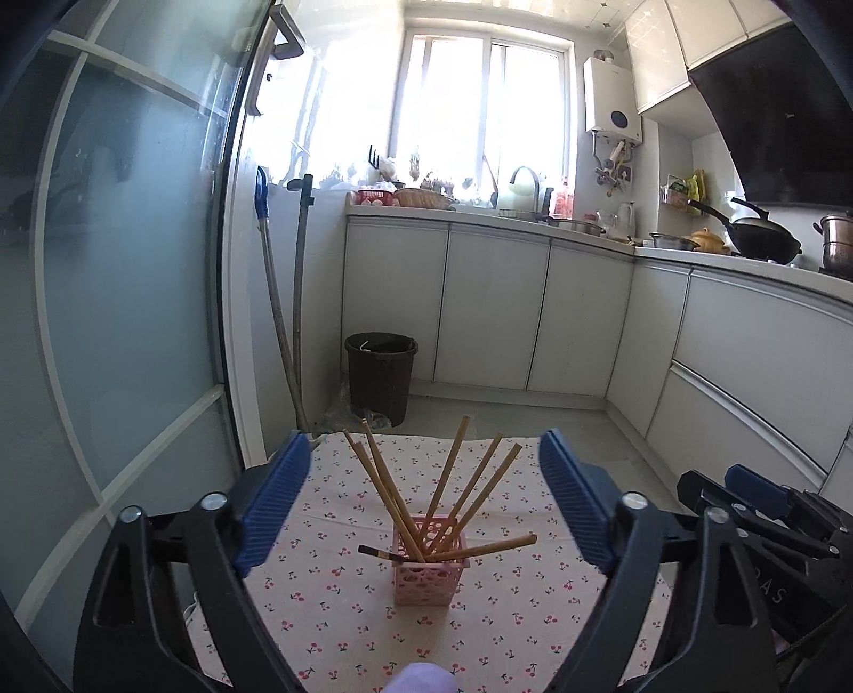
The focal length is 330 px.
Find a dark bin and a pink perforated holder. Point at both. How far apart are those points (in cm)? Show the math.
Dark bin: at (379, 376), depth ≈ 106.9 cm
Pink perforated holder: at (429, 573), depth ≈ 27.6 cm
Gap in the image plane ≈ 20.6 cm
Depth gap = 106.9 − 27.6 = 79.3 cm
Distance = √(gap in the image plane² + depth gap²) = √(20.6² + 79.3²) = 81.9 cm
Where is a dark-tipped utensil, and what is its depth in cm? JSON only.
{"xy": [381, 555], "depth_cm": 23.9}
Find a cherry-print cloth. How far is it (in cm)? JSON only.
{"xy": [341, 613], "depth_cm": 27.4}
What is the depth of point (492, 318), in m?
1.275
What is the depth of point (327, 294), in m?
1.112
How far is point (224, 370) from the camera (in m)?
0.384
